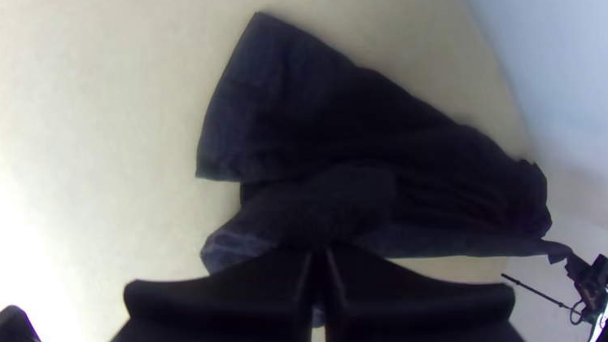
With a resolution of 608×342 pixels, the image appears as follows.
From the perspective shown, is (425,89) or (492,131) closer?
(425,89)

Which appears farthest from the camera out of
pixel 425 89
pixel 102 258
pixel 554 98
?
pixel 554 98

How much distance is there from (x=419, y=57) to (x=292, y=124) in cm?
16.1

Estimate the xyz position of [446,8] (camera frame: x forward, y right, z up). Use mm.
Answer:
(254, 162, 188)

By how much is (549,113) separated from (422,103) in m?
0.57

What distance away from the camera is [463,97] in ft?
1.01

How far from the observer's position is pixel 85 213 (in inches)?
5.26

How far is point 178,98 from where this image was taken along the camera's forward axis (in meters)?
0.15

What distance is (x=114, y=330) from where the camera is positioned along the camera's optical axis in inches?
6.08

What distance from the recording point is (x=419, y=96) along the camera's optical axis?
259 mm

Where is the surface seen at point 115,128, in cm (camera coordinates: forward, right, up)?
(13.5, -11.0, 2.4)

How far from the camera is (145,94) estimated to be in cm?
14.0

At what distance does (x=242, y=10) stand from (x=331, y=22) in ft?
0.23

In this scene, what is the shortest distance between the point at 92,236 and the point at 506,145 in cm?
60.7

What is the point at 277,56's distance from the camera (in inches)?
6.29

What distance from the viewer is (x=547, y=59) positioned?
354mm

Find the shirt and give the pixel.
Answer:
[337, 115]

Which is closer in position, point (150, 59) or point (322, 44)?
point (150, 59)
